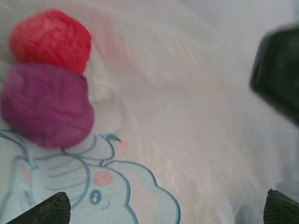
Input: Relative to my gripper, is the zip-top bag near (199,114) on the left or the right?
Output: right
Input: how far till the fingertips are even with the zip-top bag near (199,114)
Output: 33.2 cm
